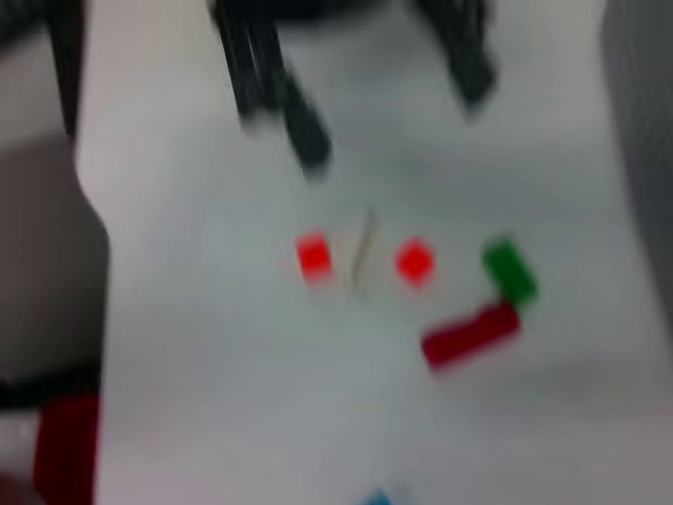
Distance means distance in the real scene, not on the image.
point x=584, y=423 distance from point x=199, y=431:
7 in
farther from camera (point x=352, y=188 vs point x=199, y=431):
Point x=352, y=188
point x=584, y=423 distance from viewpoint:
11 in
